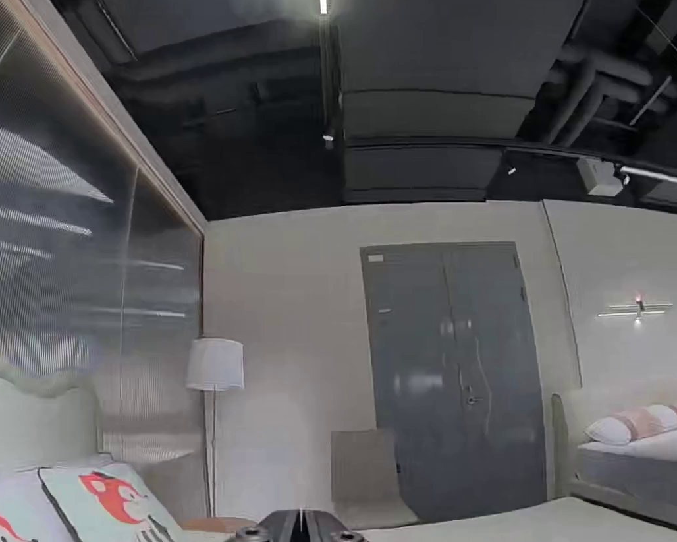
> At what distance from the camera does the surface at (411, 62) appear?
approx. 78in
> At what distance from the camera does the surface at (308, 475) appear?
approx. 99in
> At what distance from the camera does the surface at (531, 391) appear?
approx. 109in
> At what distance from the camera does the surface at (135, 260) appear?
approx. 80in
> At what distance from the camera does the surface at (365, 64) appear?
approx. 79in
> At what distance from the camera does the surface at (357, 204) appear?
approx. 134in
